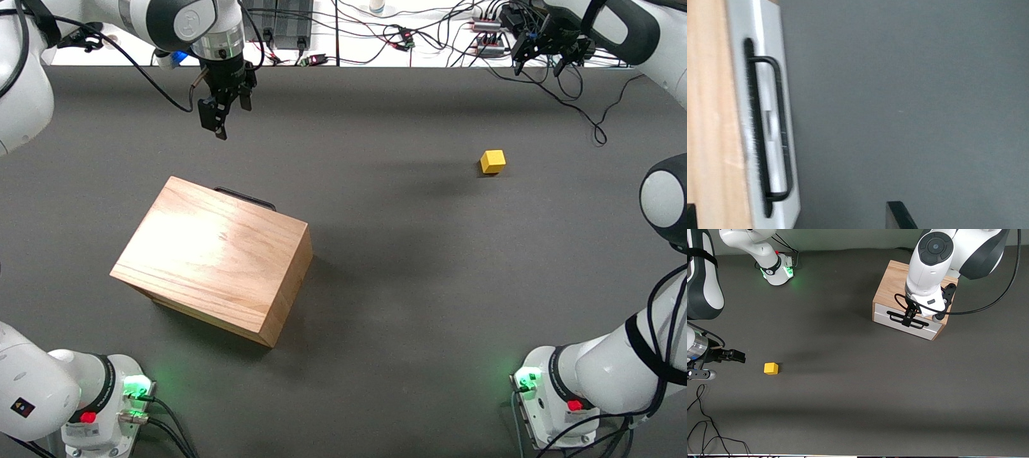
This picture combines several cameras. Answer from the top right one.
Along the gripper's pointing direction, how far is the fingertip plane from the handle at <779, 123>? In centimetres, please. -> 22.7
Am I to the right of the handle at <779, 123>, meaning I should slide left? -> Yes.
